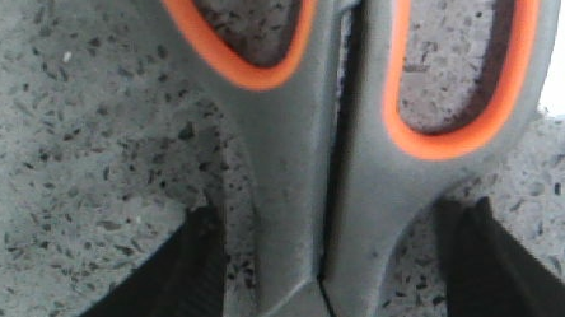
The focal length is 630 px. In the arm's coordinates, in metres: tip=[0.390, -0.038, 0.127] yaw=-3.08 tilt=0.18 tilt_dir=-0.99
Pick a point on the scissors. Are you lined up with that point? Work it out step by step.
Scissors: pixel (320, 279)
Going straight down, the gripper lands at: (340, 248)
Gap right in the image ≈ -0.003 m
Gap up in the image ≈ -0.007 m
Image right, in the arm's axes = (cos(yaw), sin(yaw)) = (cos(-3.08), sin(-3.08)) = (-0.998, -0.062)
Image up, in the arm's axes = (-sin(yaw), cos(yaw)) = (0.062, -0.998)
Move = gap right × image right + gap up × image up = -0.003 × (-0.998, -0.062) + (-0.007) × (0.062, -0.998) = (0.003, 0.007) m
New position = tip + move = (0.390, -0.038) + (0.003, 0.007) = (0.393, -0.031) m
Length of the move = √(0.003² + 0.007²) = 0.008 m
Lined up (within 0.02 m)? 0.008 < 0.02, so yes
